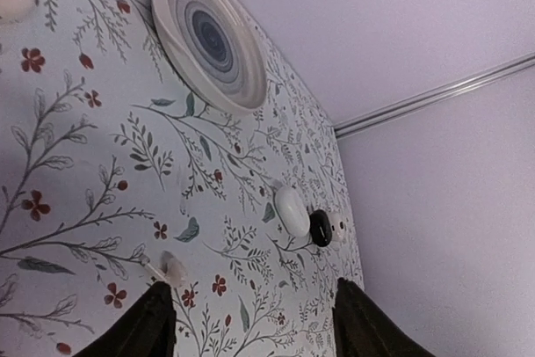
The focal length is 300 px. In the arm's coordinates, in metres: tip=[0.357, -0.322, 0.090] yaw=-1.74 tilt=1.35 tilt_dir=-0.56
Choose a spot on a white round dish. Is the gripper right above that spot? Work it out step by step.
White round dish: at (208, 41)
Going straight down, the gripper lands at: (107, 299)
Error right in the picture ≈ 0.027 m
Error up in the picture ≈ 0.254 m
Picture right, in the arm's axes = (cos(yaw), sin(yaw)) = (cos(-1.74), sin(-1.74)) = (-0.168, -0.986)
Picture up, in the arm's axes = (-sin(yaw), cos(yaw)) = (0.986, -0.168)
Move = error right × picture right + error up × picture up = 0.027 × (-0.168, -0.986) + 0.254 × (0.986, -0.168) = (0.246, -0.069) m
New position = tip + move = (0.357, -0.322) + (0.246, -0.069) = (0.603, -0.391) m
Distance to move = √(0.246² + (-0.069)²) = 0.255 m
Lined up (within 0.02 m)? 0.255 ≥ 0.02, so no
